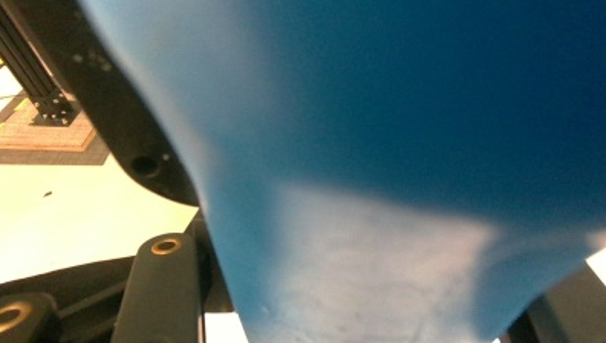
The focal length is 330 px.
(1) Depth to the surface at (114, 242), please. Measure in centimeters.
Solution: 109.2
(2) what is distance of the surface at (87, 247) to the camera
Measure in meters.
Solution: 1.082
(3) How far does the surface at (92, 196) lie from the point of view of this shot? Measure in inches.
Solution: 48.4
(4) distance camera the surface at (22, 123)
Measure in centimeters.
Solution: 151.3
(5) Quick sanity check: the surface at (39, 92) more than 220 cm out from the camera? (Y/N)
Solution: N
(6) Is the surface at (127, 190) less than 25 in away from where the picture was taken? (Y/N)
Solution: N
